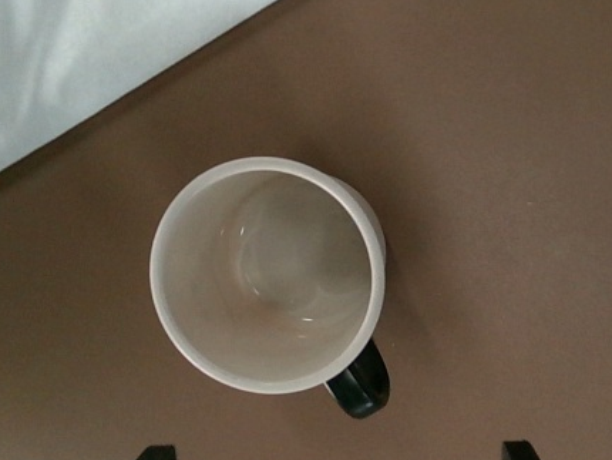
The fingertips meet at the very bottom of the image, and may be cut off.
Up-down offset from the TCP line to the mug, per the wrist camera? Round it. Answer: 3 cm up
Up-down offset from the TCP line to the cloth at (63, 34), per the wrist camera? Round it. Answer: 16 cm up
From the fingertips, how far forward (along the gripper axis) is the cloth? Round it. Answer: 15 cm
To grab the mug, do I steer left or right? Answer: left
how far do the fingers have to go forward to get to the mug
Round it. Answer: 14 cm
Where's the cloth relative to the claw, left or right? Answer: left
